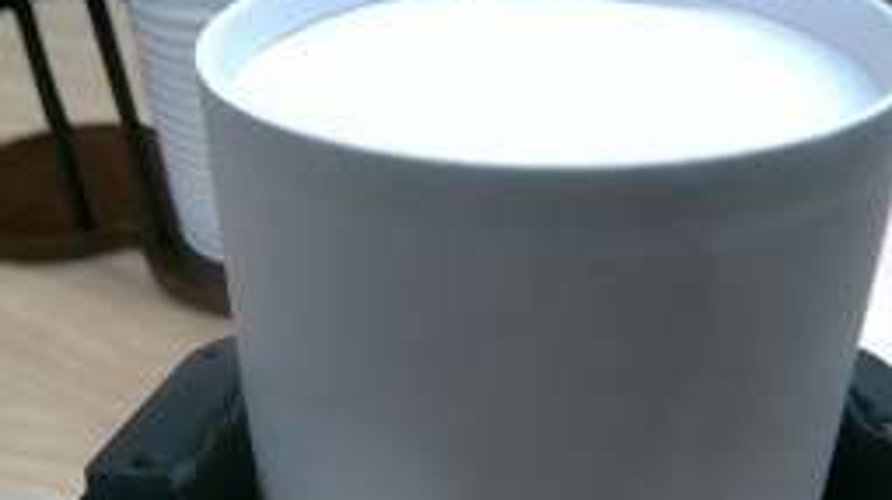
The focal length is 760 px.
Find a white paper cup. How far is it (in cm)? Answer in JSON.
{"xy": [550, 312], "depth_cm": 4.6}
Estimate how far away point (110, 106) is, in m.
0.417
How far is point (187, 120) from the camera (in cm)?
25.0
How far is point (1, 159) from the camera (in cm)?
34.3
